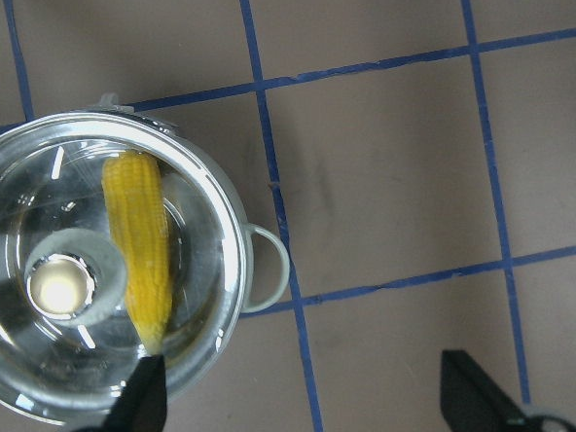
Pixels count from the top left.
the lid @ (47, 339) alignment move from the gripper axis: Left by 21 centimetres, down by 9 centimetres.
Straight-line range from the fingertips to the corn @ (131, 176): 26 centimetres.
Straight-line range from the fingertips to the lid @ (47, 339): 32 centimetres.
